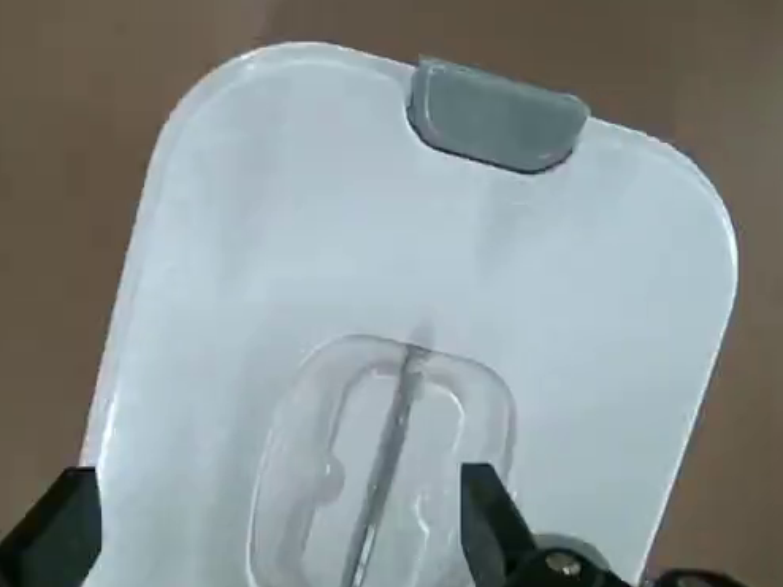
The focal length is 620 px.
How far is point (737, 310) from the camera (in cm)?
37.5
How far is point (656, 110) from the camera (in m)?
0.361
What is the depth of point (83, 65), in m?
0.362
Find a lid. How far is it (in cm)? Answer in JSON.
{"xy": [357, 299], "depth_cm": 23.7}
